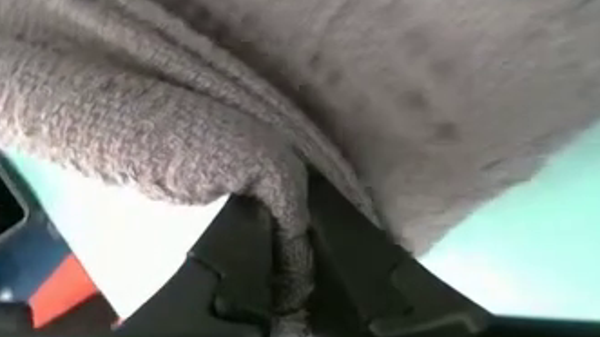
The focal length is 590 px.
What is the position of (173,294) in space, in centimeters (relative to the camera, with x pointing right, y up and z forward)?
(-1.4, -1.4, 6.5)

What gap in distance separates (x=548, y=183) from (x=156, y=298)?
8.5cm

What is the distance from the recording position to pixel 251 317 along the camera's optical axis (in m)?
0.06

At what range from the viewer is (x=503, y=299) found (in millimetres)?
141

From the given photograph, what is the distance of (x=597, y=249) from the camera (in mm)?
121

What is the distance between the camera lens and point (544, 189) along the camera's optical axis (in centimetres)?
12.2

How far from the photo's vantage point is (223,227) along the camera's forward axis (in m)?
0.08

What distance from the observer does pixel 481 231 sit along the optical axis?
13.5cm

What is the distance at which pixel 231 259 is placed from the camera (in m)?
0.07

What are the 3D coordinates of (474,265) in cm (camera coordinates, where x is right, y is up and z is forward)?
(3.8, -2.1, 14.0)

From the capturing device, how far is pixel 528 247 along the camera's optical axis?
0.424 ft

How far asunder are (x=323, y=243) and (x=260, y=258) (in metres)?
0.01

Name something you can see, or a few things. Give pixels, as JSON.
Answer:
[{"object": "towel", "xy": [280, 216]}]
